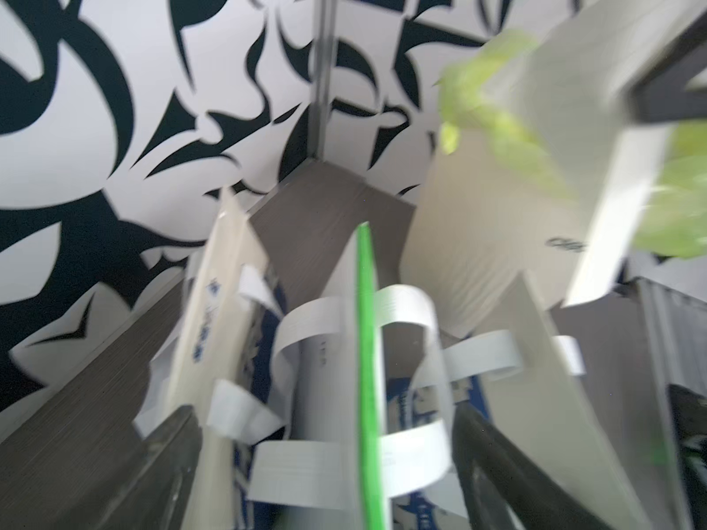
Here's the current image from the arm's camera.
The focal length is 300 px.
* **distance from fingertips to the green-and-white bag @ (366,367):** 6.1 centimetres
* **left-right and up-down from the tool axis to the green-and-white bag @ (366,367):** 2.4 centimetres to the right / 2.8 centimetres down
